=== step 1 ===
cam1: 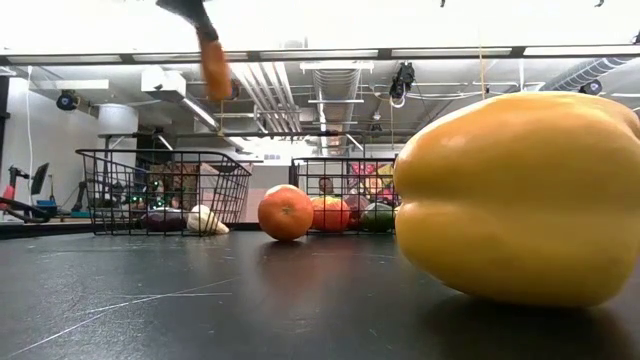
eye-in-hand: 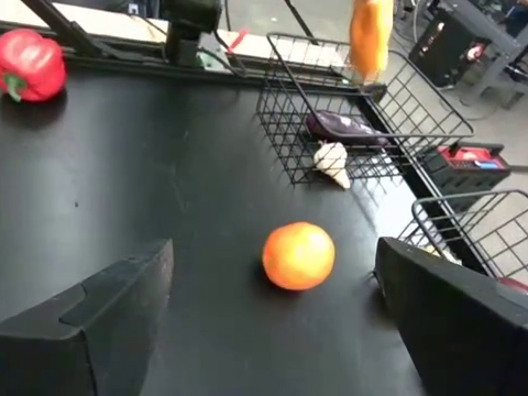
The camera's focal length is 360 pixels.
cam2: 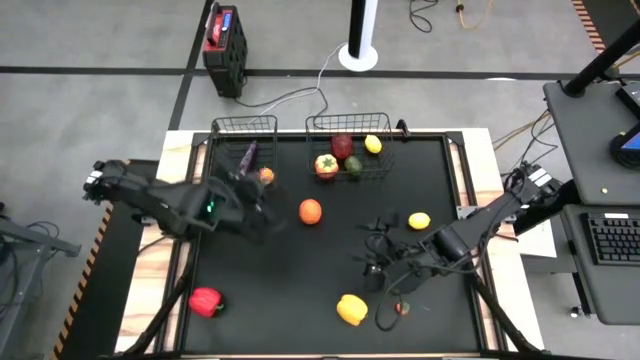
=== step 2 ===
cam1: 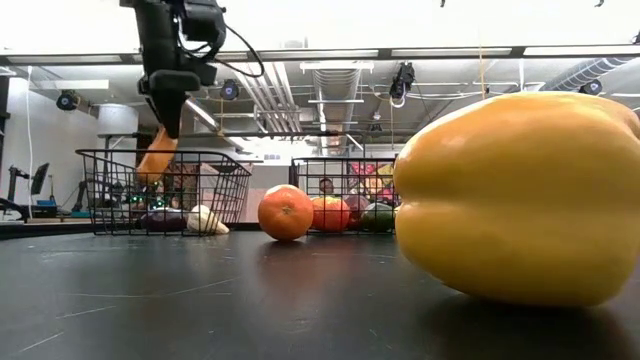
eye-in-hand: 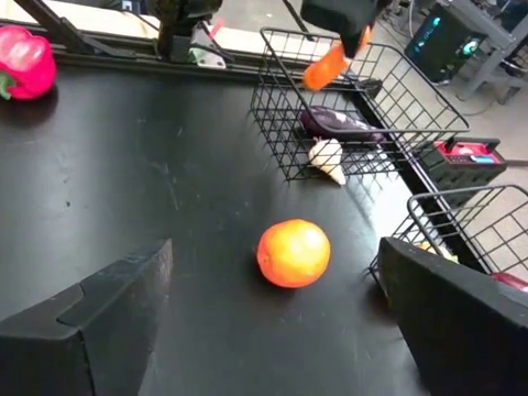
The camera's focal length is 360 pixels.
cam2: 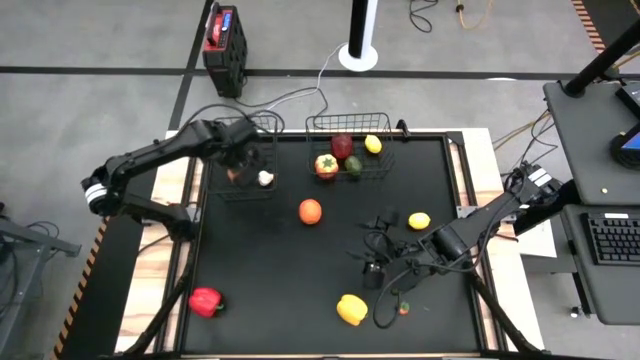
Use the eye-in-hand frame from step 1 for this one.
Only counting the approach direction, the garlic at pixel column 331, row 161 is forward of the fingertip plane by 41.7 centimeters.
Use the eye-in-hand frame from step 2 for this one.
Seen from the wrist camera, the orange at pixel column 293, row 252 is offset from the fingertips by 3.3 centimeters to the right.
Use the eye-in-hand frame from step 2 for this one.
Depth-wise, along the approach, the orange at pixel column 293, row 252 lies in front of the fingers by 22.4 centimeters.
